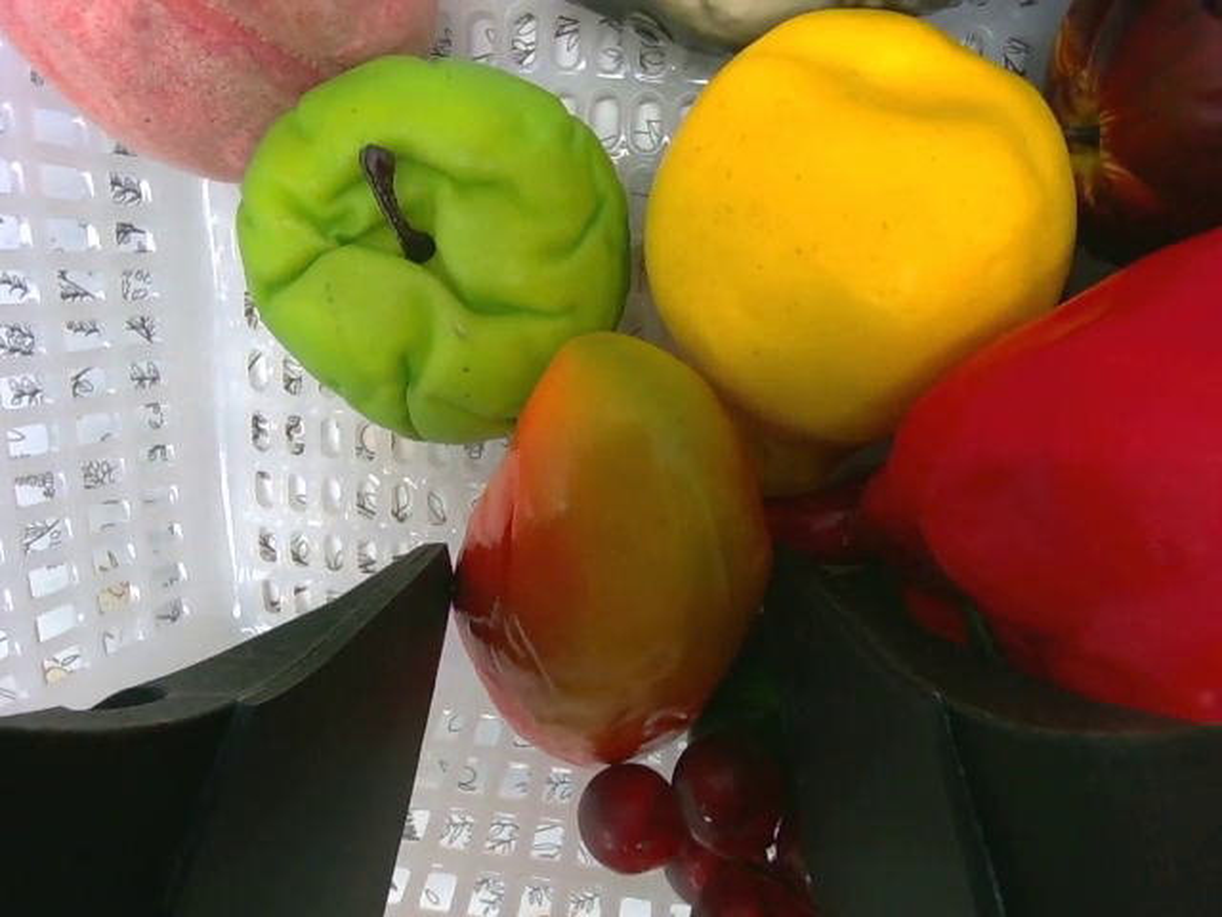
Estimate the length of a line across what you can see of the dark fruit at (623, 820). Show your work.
True size ≈ 1.9 cm
Opposite edges: (581, 832), (677, 805)
Size in pixels = √((677 − 581)² + (832 − 805)²) = 100 px
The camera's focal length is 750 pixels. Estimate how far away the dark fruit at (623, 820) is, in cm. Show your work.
Depth = focal length × true size / size in pixels = 750 × 1.9 / 100 = 14.2 cm
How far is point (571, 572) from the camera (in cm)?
11.0
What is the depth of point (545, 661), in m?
0.117
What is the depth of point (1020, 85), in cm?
11.3
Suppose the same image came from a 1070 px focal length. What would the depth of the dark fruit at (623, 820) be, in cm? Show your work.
Depth = focal length × true size / size in pixels = 1070 × 1.9 / 100 = 20.3 cm
